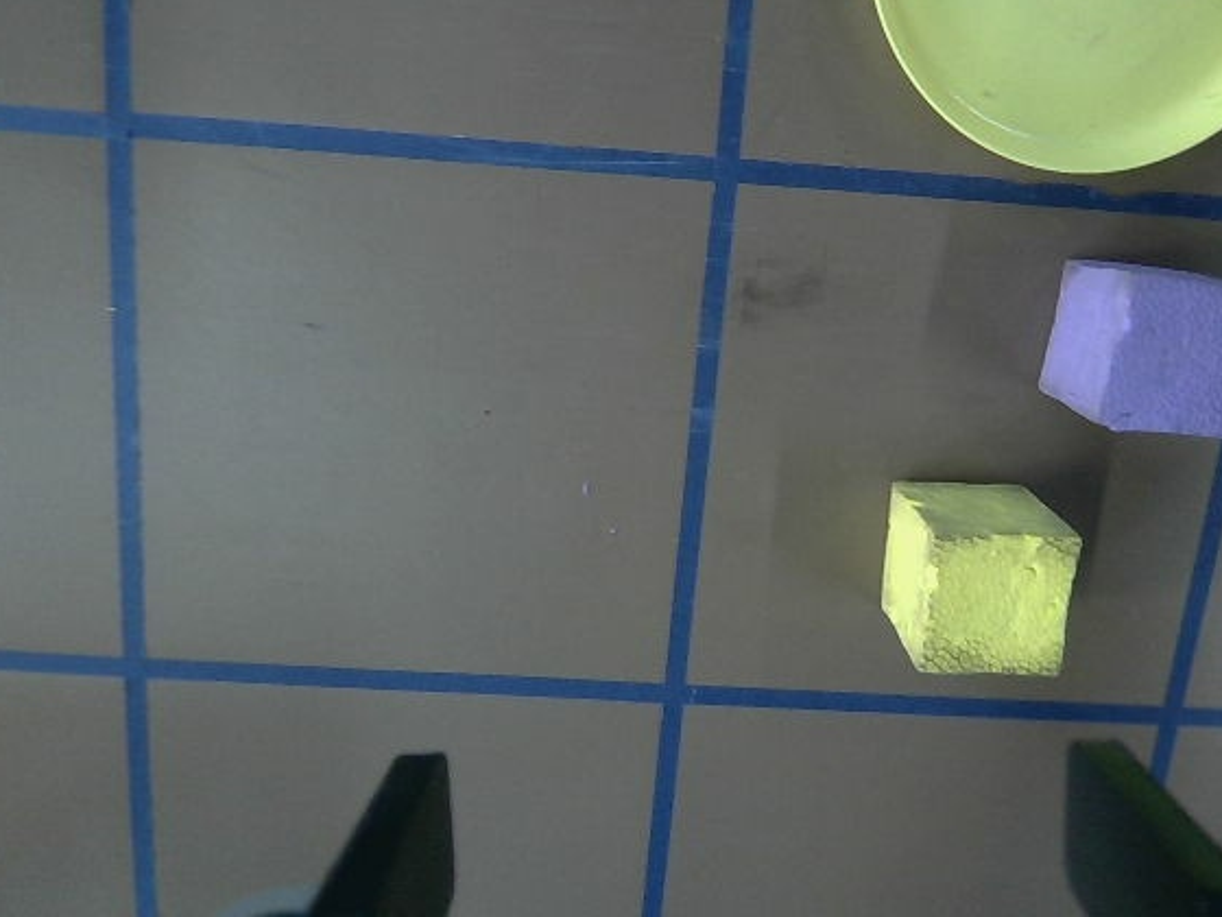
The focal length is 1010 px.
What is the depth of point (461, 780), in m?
0.47
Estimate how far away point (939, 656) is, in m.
0.40
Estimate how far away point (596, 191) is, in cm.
41.1
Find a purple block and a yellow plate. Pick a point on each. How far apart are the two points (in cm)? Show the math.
Purple block: at (1157, 350), depth ≈ 37.4 cm
Yellow plate: at (1089, 20), depth ≈ 40.1 cm
Gap in the image plane ≈ 13.3 cm
Depth gap = 40.1 − 37.4 = 2.7 cm
Total distance = √(gap in the image plane² + depth gap²) = √(13.3² + 2.7²) = 13.6 cm
